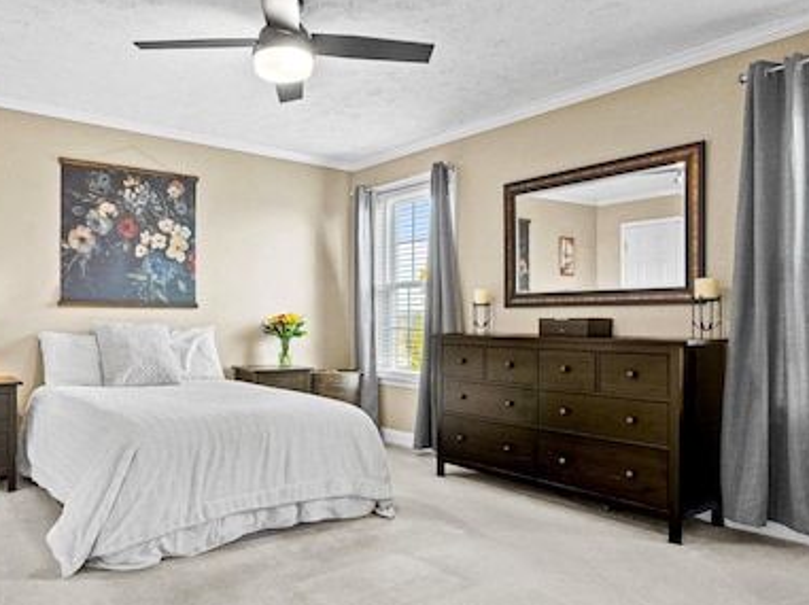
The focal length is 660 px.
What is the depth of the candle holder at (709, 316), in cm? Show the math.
Endpoints: (707, 298), (707, 339)
Physical size ≈ 23.1 cm
Apparent size = 339 - 298 = 41 px
Depth = focal length × physical size / apparent size = 660 × 23.1 / 41 = 371.9 cm
